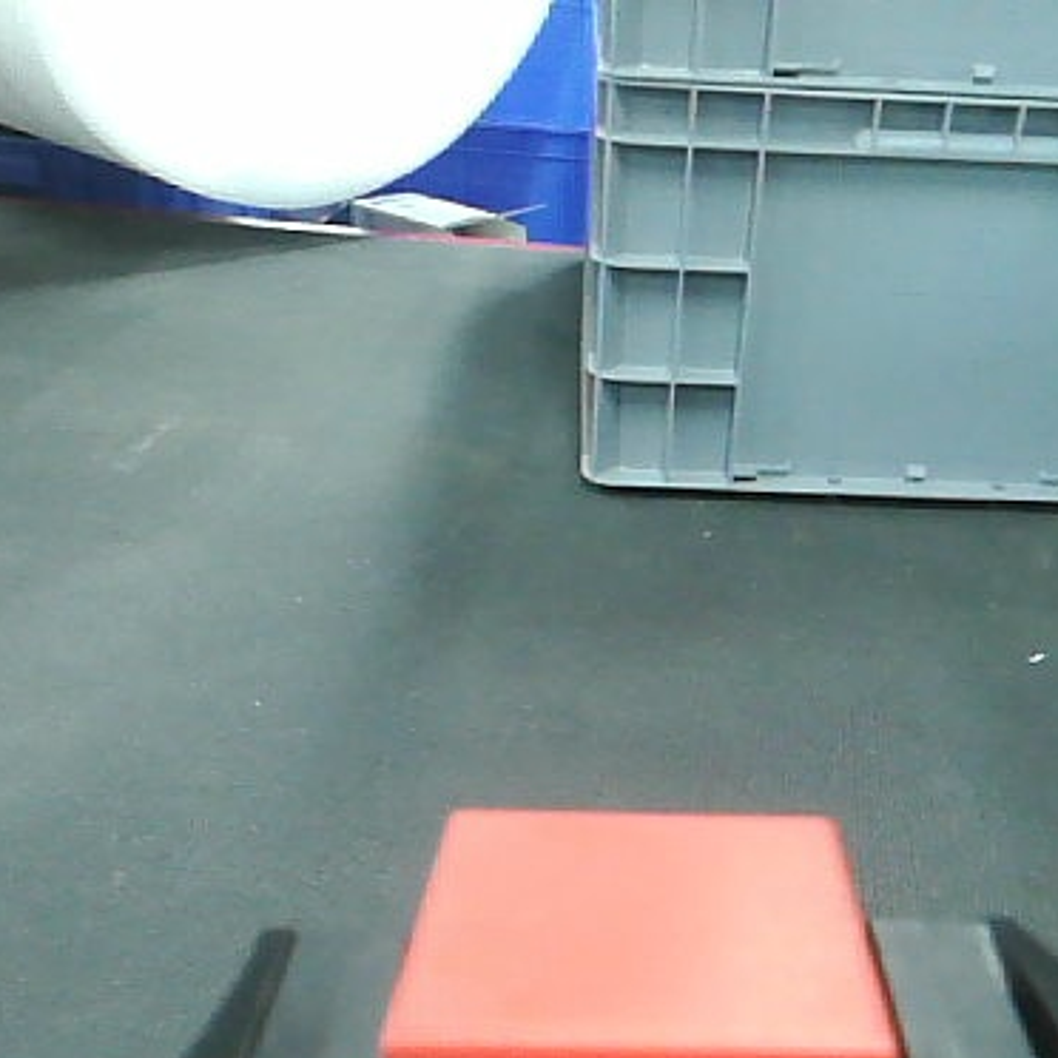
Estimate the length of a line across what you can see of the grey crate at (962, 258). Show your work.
Real size ≈ 21.6 cm
Endpoints: (950, 496), (970, 101)
Size in the image = sqrt((970 - 950)^2 + (496 - 101)^2) = 396 px
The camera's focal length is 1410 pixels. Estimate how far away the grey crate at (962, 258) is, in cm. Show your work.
Distance = focal length * real size / size in the image = 1410 * 21.6 / 396 = 76.9 cm
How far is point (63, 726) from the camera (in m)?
0.586
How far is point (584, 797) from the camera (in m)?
0.560
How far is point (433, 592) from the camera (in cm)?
70.8
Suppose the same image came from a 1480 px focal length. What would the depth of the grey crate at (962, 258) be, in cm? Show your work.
Distance = focal length * real size / size in the image = 1480 * 21.6 / 396 = 80.7 cm
